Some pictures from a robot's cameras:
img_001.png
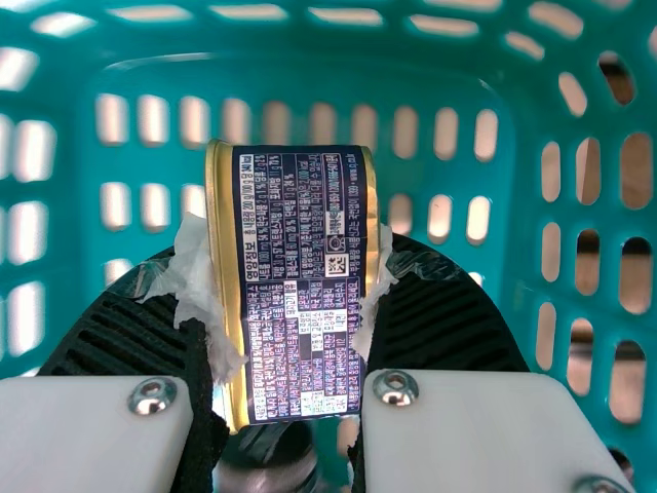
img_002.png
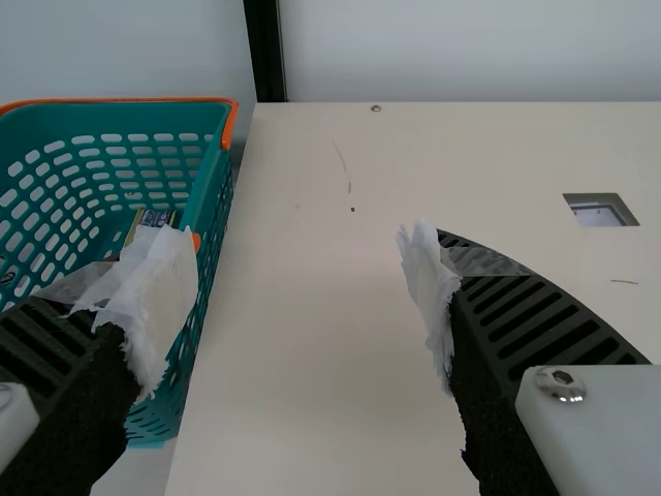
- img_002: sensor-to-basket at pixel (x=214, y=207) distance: 0.365 m
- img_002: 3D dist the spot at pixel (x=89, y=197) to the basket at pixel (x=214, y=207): 0.293 m
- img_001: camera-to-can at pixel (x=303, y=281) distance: 0.111 m
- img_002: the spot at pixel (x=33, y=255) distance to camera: 0.464 m
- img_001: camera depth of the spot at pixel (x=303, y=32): 0.152 m
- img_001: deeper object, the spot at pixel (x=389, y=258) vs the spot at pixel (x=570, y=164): The spot at pixel (x=570, y=164)
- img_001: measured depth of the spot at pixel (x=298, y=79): 0.169 m
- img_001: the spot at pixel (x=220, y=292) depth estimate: 0.107 m
